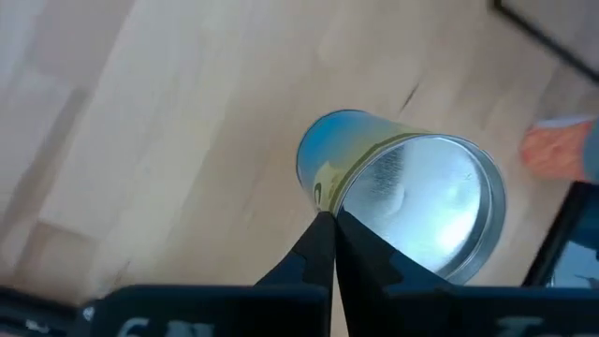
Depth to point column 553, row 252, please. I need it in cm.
34.7 cm.
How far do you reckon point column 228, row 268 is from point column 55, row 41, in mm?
217 mm.
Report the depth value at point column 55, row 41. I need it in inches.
8.5 in.
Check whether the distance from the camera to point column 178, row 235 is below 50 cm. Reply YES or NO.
YES.
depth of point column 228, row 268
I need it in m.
0.266 m.
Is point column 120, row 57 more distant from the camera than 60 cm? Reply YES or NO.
NO.
